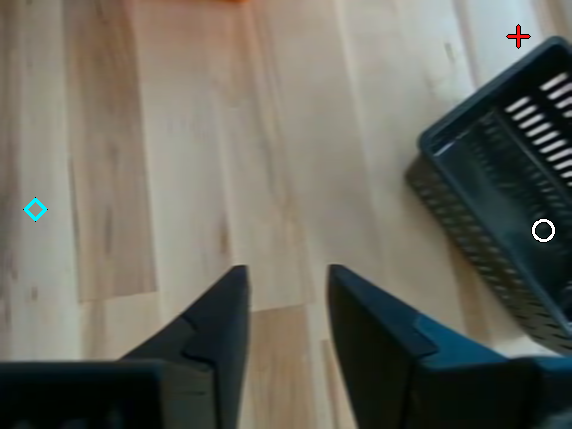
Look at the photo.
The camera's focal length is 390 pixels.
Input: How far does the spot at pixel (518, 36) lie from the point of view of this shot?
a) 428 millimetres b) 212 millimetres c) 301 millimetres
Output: c) 301 millimetres
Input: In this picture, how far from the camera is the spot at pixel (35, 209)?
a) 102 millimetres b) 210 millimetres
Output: b) 210 millimetres
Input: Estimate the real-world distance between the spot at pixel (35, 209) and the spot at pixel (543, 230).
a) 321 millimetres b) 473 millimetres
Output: a) 321 millimetres
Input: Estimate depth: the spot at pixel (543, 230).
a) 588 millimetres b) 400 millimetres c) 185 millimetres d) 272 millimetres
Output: d) 272 millimetres
